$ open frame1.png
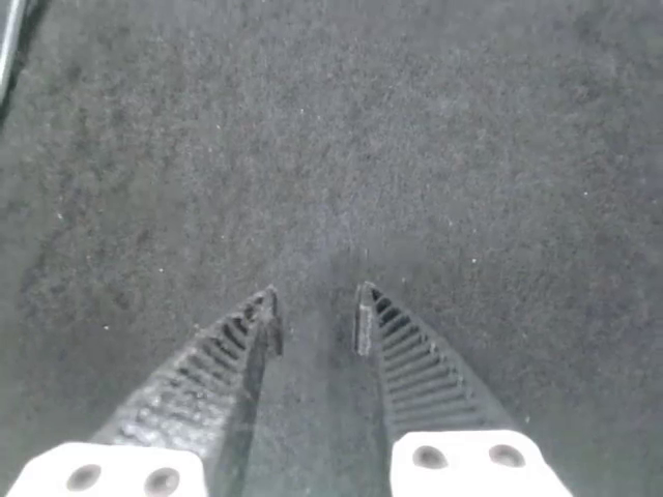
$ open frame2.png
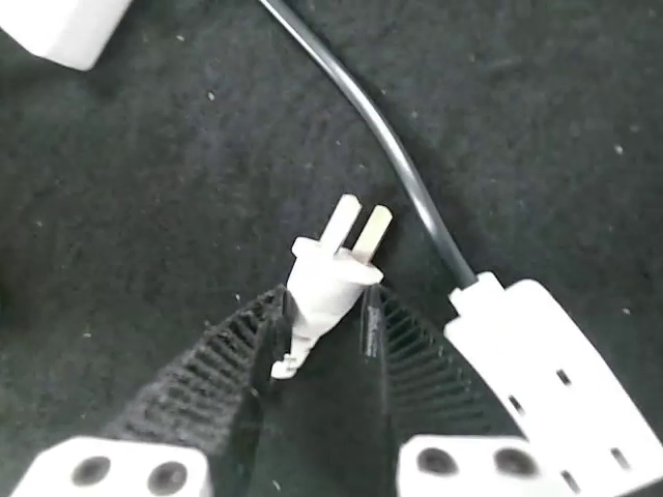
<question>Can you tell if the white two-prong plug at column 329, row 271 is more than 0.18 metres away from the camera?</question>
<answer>No.</answer>
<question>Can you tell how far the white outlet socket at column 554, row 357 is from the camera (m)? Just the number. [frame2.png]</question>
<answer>0.112</answer>
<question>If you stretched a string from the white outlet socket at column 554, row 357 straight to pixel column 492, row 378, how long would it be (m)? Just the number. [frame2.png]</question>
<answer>0.015</answer>
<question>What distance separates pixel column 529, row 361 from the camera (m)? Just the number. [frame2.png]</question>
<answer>0.113</answer>
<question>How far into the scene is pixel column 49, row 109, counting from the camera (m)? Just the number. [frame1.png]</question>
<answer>0.156</answer>
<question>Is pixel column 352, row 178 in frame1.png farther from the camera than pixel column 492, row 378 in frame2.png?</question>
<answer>Yes.</answer>
